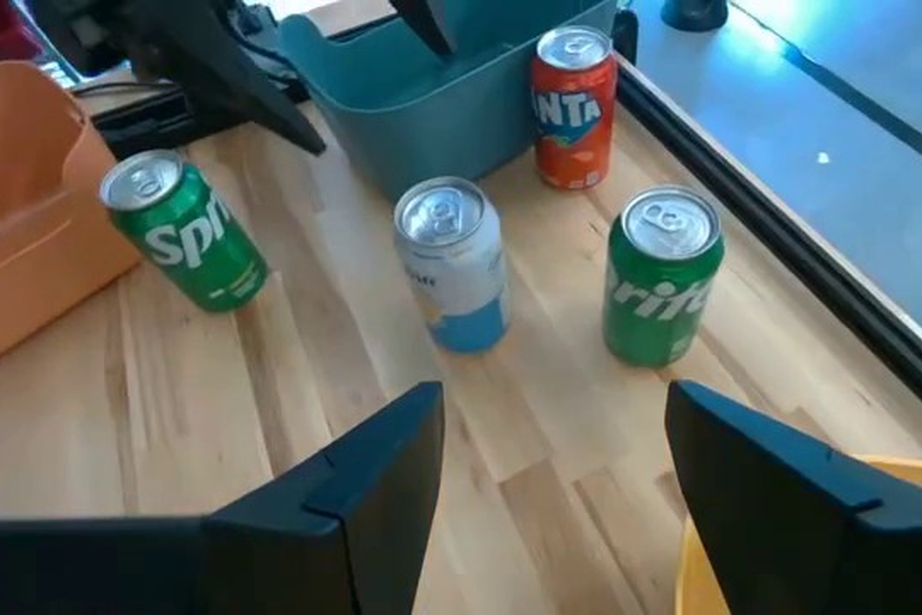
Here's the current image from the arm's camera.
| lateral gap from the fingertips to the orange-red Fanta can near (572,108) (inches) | right by 1.3 |
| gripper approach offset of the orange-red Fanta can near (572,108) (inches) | 13.5 |
